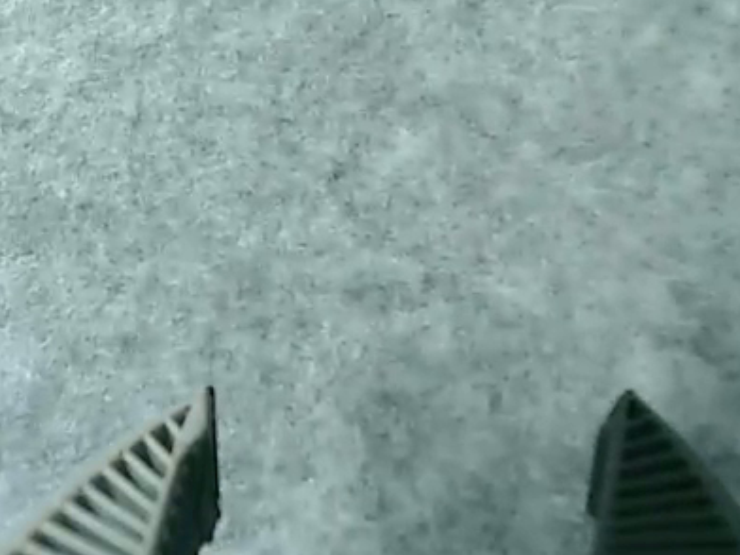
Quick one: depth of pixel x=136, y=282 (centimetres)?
Looks like 19.1 centimetres.
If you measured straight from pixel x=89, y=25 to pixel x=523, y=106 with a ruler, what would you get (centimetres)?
Best guess: 11.9 centimetres.
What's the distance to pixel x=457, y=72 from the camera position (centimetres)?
Looks like 18.8 centimetres.
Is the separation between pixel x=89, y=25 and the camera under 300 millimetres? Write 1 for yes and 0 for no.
1
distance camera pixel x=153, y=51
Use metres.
Depth: 0.213 metres.
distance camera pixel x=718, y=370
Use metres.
Depth: 0.154 metres.
